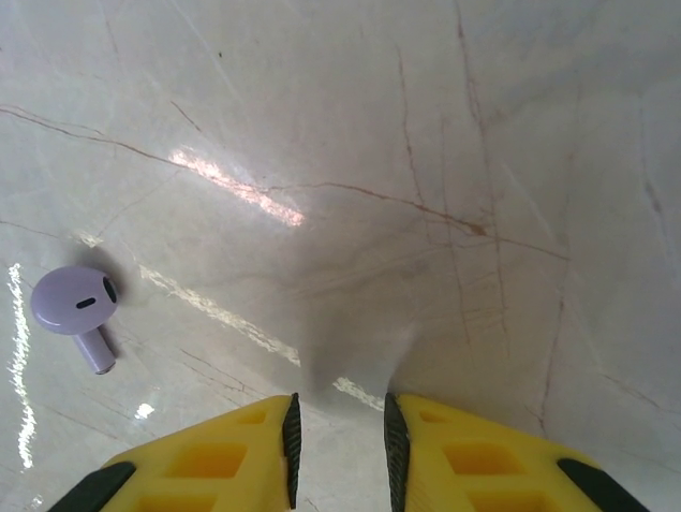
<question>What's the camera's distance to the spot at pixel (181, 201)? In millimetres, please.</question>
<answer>81 millimetres</answer>
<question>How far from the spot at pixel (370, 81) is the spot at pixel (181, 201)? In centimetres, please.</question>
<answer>4.3 centimetres</answer>
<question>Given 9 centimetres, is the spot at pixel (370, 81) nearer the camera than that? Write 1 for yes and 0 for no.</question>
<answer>1</answer>
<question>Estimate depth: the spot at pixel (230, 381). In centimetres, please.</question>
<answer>10.3 centimetres</answer>
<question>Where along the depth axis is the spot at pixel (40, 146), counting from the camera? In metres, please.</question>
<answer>0.084 metres</answer>
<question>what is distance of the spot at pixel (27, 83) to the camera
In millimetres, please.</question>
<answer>78 millimetres</answer>
